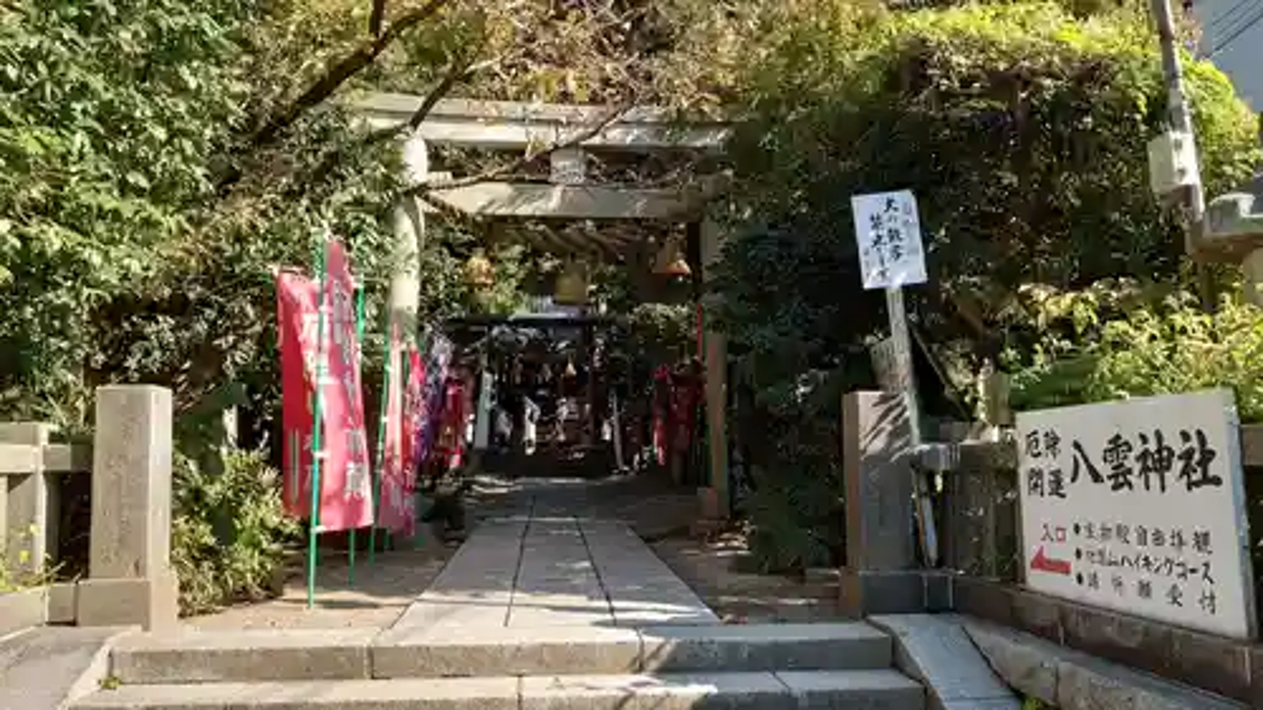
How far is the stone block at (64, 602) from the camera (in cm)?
587.9
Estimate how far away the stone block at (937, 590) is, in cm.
633.6
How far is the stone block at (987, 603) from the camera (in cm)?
598.8
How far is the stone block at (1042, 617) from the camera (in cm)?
535.5
